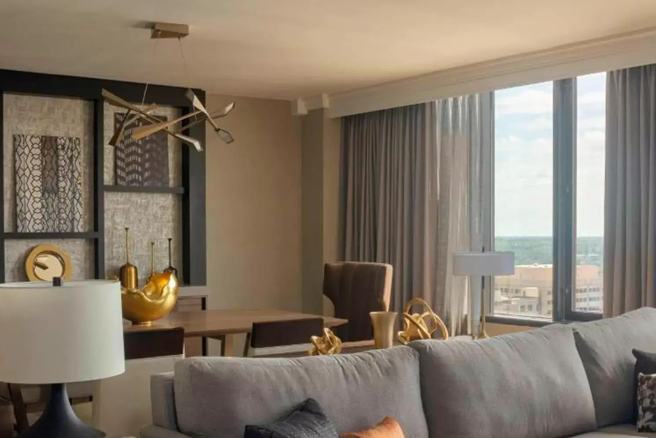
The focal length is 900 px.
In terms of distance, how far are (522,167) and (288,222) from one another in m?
2.69

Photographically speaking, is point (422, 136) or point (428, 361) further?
point (422, 136)

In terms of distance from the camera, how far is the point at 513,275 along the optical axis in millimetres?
6467

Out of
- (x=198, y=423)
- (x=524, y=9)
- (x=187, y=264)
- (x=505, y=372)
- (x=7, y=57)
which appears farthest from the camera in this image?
(x=187, y=264)

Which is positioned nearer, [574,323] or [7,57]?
[574,323]

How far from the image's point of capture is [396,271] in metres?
7.75

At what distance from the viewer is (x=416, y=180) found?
752 centimetres

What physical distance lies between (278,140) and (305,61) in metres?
2.13

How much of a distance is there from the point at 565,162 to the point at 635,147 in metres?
0.77

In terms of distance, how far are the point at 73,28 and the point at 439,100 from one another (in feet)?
9.65

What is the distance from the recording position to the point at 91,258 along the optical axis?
765 centimetres

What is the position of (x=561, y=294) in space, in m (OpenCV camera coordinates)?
(1.70, 0.55, 6.44)

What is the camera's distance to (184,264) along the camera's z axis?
806 centimetres

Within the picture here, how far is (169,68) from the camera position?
704cm

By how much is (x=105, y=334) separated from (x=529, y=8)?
3186 millimetres

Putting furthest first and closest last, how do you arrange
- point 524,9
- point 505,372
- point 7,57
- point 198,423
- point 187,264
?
point 187,264 > point 7,57 > point 524,9 > point 505,372 > point 198,423

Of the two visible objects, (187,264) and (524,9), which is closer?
(524,9)

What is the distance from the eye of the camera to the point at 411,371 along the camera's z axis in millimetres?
3490

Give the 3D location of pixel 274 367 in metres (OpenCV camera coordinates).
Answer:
(-0.18, 0.52, 3.18)

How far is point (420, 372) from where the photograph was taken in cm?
355

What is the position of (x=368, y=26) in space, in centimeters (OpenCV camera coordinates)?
(25, -115, 543)

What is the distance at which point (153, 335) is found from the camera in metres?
4.60

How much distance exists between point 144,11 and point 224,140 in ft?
2.74
